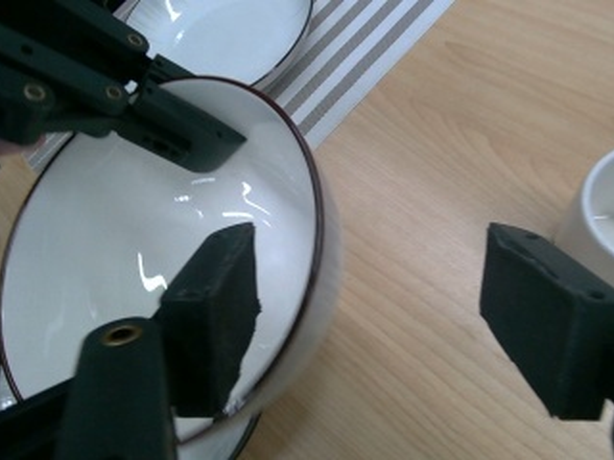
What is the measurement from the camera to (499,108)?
0.270 m

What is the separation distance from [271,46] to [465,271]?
0.239 meters

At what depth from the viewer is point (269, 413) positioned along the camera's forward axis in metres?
0.245

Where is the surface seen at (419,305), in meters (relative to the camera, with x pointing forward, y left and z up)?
(0.241, -0.066, -0.044)

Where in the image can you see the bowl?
(121,269)

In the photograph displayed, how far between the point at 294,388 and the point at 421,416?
7.4cm

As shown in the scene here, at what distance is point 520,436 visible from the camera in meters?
0.202

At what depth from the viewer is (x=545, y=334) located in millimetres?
74

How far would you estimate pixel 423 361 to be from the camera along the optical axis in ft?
0.751

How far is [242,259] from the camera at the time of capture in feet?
0.292

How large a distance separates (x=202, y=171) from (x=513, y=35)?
250mm

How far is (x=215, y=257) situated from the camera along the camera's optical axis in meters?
0.086

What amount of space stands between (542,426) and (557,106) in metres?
0.193

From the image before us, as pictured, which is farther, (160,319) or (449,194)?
(449,194)

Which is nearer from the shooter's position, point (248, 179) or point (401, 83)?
point (248, 179)

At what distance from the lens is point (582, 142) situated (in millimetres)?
244

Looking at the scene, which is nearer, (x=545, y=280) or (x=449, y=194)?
(x=545, y=280)

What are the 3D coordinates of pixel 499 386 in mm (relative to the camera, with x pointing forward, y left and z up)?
(213, -102, -82)
